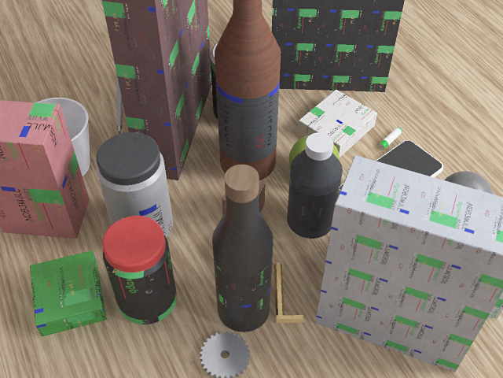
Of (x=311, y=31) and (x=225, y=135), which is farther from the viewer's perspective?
(x=311, y=31)

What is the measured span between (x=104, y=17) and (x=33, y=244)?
1.509ft

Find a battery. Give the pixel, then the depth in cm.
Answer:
[390, 138], 89.8 cm

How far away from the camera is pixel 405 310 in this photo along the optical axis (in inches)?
25.30

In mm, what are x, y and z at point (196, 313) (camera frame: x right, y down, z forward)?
(-62, 141, 738)

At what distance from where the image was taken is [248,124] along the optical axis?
0.777 metres

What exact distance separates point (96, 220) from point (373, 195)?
39.7 cm

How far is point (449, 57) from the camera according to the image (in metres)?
1.024

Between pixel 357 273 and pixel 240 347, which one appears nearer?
pixel 357 273

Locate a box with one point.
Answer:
(412, 262)

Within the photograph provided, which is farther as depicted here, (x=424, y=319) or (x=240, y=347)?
(x=240, y=347)

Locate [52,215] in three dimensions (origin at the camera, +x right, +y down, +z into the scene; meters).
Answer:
(-0.236, 0.031, 0.768)

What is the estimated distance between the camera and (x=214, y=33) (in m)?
1.062

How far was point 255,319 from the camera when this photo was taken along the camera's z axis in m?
0.707

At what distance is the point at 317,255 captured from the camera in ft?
2.585

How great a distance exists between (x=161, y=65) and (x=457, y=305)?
1.291 ft

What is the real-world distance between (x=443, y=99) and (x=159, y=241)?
0.523 m

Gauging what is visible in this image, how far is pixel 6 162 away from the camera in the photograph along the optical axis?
70.0 cm

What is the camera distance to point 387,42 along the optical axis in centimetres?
90.2
